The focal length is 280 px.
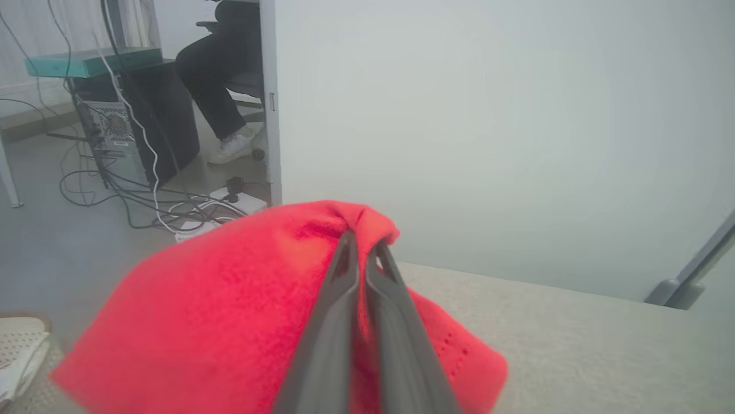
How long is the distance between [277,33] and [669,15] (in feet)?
2.132

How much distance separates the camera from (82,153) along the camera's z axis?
4.736 ft

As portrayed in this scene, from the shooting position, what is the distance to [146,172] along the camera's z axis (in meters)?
1.105

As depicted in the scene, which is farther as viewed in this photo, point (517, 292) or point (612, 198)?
point (612, 198)

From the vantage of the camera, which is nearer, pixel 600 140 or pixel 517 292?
pixel 517 292

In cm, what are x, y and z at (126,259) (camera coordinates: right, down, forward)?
(-76.6, 12.4, 87.9)

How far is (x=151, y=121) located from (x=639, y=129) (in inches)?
59.46

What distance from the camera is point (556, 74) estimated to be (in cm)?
47.6

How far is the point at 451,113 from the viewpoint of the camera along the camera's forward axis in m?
0.537

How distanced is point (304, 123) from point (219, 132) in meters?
1.151

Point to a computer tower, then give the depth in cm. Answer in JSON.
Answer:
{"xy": [123, 131], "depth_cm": 100.9}

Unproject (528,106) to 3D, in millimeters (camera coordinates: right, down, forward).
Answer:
(294, -209, 509)

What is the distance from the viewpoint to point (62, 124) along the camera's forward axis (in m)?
1.746

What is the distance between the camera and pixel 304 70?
539mm

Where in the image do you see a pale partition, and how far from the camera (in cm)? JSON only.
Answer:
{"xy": [488, 144], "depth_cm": 55.6}

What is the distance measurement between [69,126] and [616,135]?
9.011 ft

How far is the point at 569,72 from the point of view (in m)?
0.471

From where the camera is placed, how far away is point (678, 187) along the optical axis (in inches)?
21.09

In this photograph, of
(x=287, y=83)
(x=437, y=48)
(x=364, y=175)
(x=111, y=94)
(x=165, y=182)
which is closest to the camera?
(x=437, y=48)
